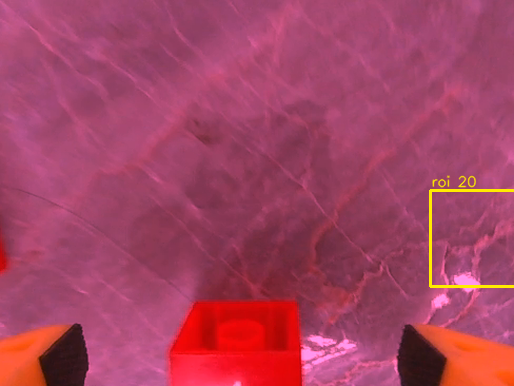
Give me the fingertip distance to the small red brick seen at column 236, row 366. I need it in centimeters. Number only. 0.6
